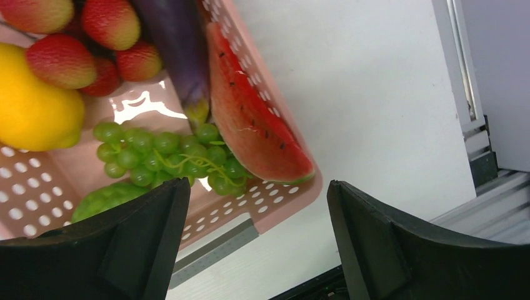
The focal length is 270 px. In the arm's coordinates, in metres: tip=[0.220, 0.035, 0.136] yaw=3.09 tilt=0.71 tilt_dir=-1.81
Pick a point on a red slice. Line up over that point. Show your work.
Red slice: at (258, 137)
Going straight down, the gripper lands at: (243, 156)
Offset right in the picture ≈ 0.010 m
Offset up in the picture ≈ 0.017 m
Picture right, in the arm's axes = (cos(yaw), sin(yaw)) = (cos(3.09), sin(3.09)) = (-0.999, 0.052)
Picture up, in the arm's axes = (-sin(yaw), cos(yaw)) = (-0.052, -0.999)
Move = offset right × picture right + offset up × picture up = 0.010 × (-0.999, 0.052) + 0.017 × (-0.052, -0.999) = (-0.011, -0.016) m
Goal = tip + move = (0.220, 0.035) + (-0.011, -0.016) = (0.209, 0.019) m
Length of the move = √((-0.011)² + (-0.016)²) = 0.019 m
Lined up before the move (within 0.02 m)? 0.019 < 0.02, so yes
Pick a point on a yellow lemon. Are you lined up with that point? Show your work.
Yellow lemon: at (41, 107)
Going straight down, the gripper lands at: (243, 156)
Offset right in the picture ≈ -0.146 m
Offset up in the picture ≈ 0.040 m
Picture right, in the arm's axes = (cos(yaw), sin(yaw)) = (cos(3.09), sin(3.09)) = (-0.999, 0.052)
Picture up, in the arm's axes = (-sin(yaw), cos(yaw)) = (-0.052, -0.999)
Move = offset right × picture right + offset up × picture up = -0.146 × (-0.999, 0.052) + 0.040 × (-0.052, -0.999) = (0.144, -0.048) m
Goal = tip + move = (0.220, 0.035) + (0.144, -0.048) = (0.364, -0.013) m
Length of the move = √(0.144² + (-0.048)²) = 0.152 m
Lined up (within 0.02 m)? 0.152 ≥ 0.02, so no
